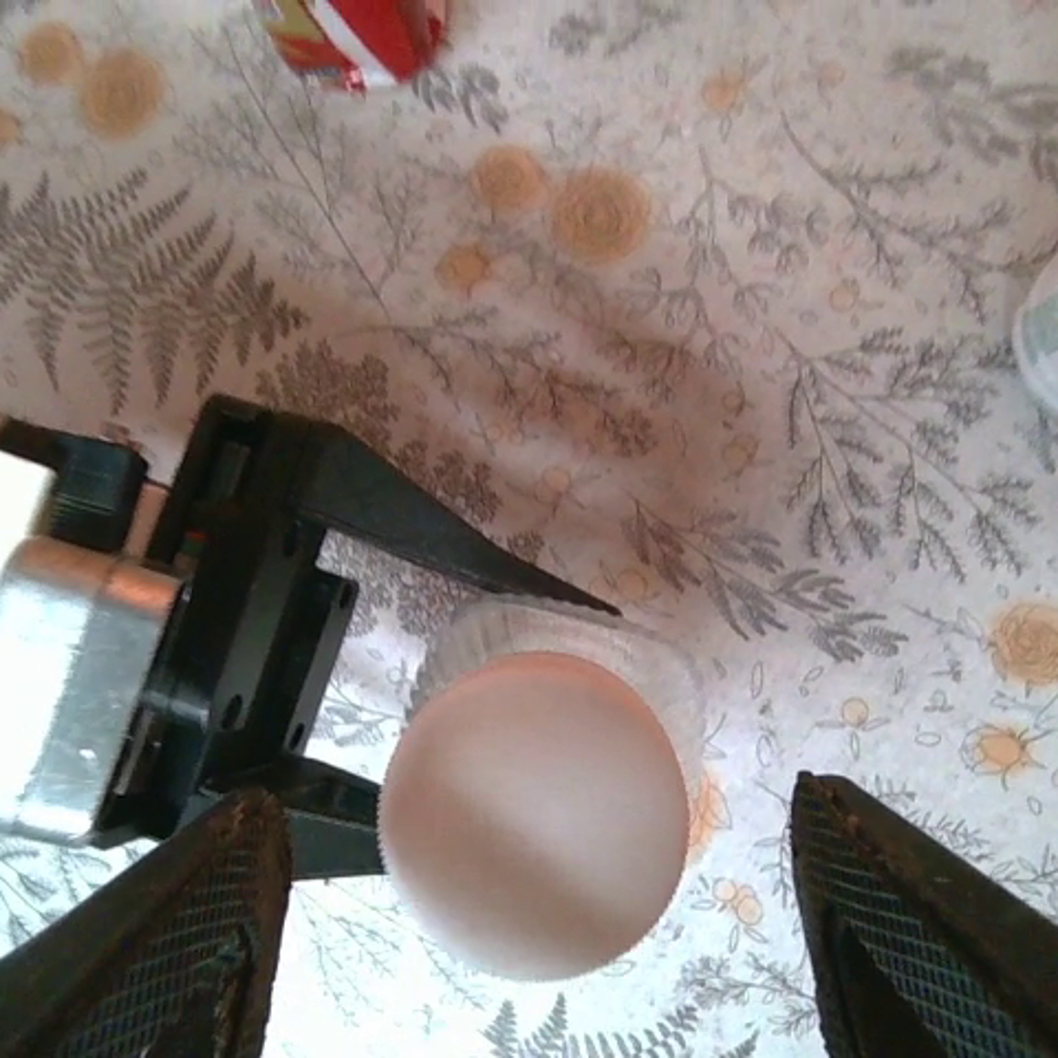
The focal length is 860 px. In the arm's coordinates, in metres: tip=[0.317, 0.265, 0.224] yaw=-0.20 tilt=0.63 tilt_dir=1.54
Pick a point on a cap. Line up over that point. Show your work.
Cap: at (530, 827)
Spot straight below the gripper: (549, 809)
Error right in the image ≈ -0.002 m
Error up in the image ≈ -0.001 m
Image right, in the arm's axes = (cos(yaw), sin(yaw)) = (cos(-0.20), sin(-0.20)) = (0.980, -0.199)
Image up, in the arm's axes = (-sin(yaw), cos(yaw)) = (0.199, 0.980)
Move = error right × image right + error up × image up = -0.002 × (0.980, -0.199) + (-0.001) × (0.199, 0.980) = (-0.002, -0.001) m
New position = tip + move = (0.317, 0.265) + (-0.002, -0.001) = (0.315, 0.264) m
Length of the move = √((-0.002)² + (-0.001)²) = 0.002 m
Lined up before moving (within 0.02 m)? 0.002 < 0.02, so yes
